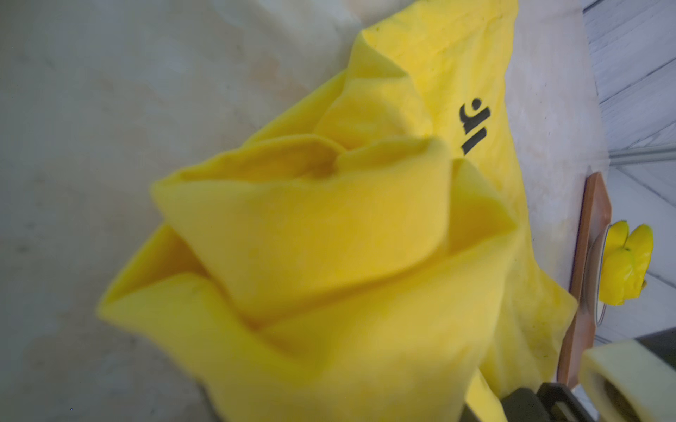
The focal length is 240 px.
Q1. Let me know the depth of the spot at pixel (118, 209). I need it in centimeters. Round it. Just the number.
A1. 6

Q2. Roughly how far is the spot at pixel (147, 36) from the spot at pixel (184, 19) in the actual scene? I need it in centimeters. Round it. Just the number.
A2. 1

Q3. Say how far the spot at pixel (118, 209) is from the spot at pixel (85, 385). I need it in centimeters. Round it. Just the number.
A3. 4

